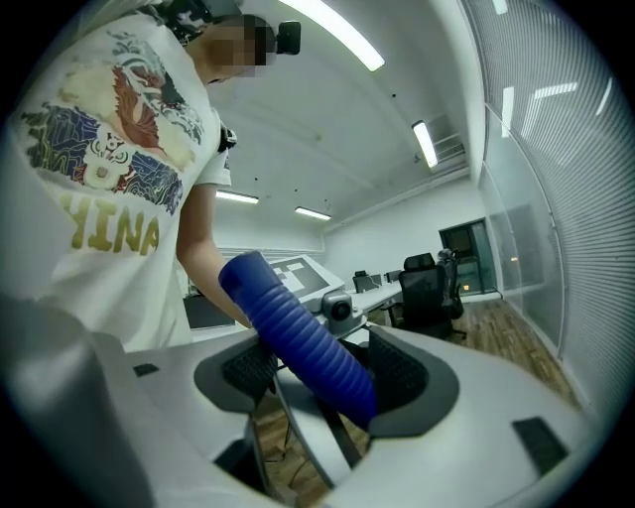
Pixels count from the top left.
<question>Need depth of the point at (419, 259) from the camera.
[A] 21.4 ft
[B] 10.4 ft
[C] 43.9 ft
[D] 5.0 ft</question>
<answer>[D] 5.0 ft</answer>
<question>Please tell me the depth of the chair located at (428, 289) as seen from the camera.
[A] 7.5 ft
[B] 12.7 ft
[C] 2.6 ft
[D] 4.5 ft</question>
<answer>[D] 4.5 ft</answer>
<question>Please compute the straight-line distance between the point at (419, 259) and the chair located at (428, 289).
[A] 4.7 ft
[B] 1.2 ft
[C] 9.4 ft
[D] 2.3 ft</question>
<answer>[B] 1.2 ft</answer>
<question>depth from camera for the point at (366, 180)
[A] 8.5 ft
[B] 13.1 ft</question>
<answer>[B] 13.1 ft</answer>
